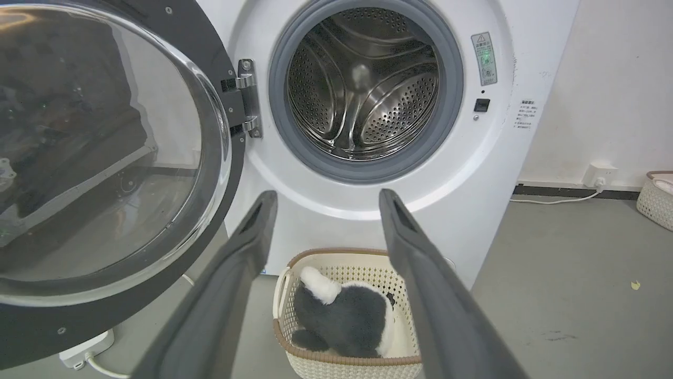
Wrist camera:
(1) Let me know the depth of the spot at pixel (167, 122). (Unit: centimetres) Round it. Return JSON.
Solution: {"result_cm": 32}
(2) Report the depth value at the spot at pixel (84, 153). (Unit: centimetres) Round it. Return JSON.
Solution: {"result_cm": 26}
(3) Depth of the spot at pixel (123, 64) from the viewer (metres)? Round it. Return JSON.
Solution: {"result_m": 0.25}
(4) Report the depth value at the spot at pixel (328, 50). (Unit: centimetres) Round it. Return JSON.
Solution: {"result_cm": 68}
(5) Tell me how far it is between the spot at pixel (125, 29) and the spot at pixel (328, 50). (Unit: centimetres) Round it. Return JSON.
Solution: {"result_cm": 52}
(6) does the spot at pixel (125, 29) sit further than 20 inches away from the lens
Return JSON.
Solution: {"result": false}
